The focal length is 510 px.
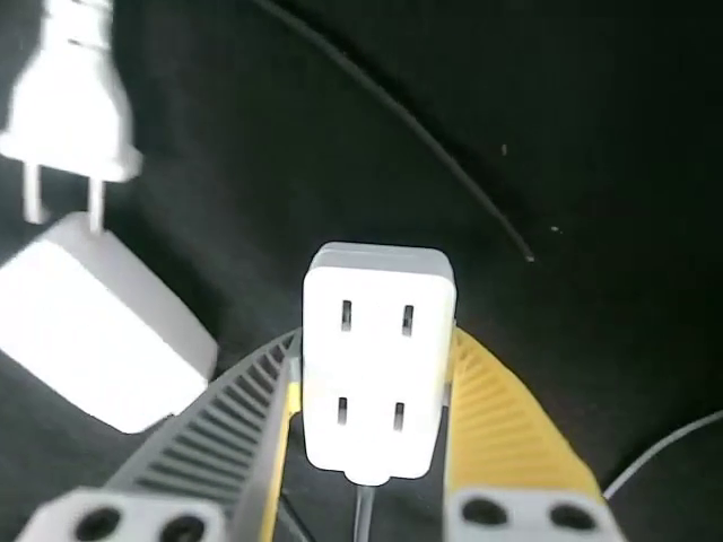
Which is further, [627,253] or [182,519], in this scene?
[627,253]

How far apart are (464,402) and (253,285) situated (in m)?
0.06

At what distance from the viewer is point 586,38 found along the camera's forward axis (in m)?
0.10

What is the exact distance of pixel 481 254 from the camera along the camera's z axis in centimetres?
12.2

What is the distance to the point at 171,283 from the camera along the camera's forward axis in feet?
0.41

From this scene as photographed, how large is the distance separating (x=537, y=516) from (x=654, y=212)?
0.270ft

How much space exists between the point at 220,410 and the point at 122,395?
0.04 metres

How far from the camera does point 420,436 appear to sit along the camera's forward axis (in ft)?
0.40

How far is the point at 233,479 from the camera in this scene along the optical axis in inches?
3.27

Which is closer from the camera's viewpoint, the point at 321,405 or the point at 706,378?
the point at 321,405

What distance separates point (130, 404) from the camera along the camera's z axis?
12.3 centimetres

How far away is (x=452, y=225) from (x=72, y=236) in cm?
8.2

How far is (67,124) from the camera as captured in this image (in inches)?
3.76

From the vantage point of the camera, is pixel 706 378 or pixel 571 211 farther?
pixel 706 378

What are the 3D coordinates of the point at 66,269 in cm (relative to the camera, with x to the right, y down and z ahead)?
(-5.7, 0.1, 10.5)

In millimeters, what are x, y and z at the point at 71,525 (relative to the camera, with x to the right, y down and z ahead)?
(-37, 35, 69)

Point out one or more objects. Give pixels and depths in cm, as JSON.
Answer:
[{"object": "white outlet block", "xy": [379, 294], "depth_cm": 10.5}]

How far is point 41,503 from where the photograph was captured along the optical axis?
160mm
